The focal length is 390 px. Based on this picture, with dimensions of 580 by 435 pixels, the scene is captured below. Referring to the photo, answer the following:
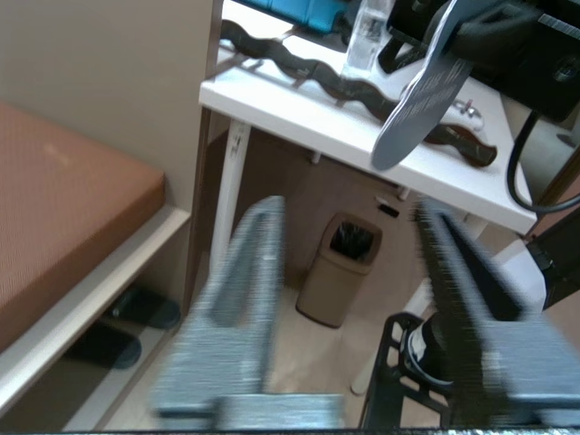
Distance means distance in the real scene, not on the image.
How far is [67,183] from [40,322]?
23.3cm

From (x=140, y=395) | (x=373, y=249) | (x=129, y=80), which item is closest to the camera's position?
(x=129, y=80)

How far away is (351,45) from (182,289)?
686 mm

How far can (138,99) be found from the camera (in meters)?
0.726

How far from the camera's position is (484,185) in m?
0.635

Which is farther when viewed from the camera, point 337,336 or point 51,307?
point 337,336

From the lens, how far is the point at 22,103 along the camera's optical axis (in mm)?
823

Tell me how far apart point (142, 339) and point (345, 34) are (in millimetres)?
893

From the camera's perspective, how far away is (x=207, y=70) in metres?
0.659

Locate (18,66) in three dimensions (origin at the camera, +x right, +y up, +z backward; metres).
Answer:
(-0.510, 0.284, -0.775)

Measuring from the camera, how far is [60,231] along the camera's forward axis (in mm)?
604

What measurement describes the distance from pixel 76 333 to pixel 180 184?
33.3cm

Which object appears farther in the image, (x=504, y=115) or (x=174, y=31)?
(x=504, y=115)

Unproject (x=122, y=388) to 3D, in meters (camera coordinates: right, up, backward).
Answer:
(-0.365, -0.376, -0.877)

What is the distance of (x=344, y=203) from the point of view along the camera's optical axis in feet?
5.584

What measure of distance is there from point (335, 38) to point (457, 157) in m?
0.494

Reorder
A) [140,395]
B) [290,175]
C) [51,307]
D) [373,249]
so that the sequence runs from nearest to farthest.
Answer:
[51,307], [140,395], [373,249], [290,175]

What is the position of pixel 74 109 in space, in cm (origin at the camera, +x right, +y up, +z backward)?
(-41.3, 20.9, -78.5)

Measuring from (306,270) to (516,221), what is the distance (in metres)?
0.829

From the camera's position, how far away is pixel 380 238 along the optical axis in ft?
3.780

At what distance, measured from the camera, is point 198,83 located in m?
0.668

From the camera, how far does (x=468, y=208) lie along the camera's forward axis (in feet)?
2.049
